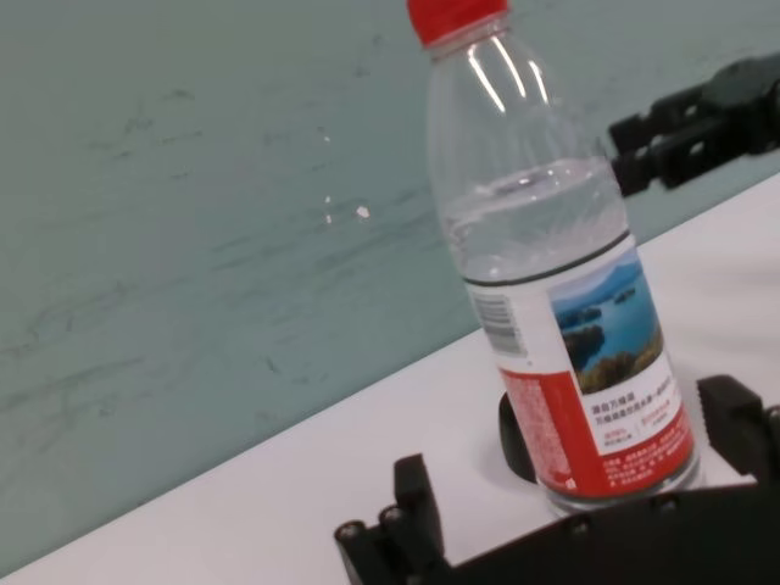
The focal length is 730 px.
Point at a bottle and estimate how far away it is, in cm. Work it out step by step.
Location: (529, 201)
Edges: (460, 270), (626, 220)
Size in the image = √((626 − 460)² + (270 − 220)²) = 173 px
True size ≈ 5.9 cm
Distance from the camera = focal length × true size / size in the image = 730 × 5.9 / 173 = 24.9 cm
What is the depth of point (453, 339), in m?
0.58
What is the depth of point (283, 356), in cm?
52.7
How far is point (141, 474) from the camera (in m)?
0.50
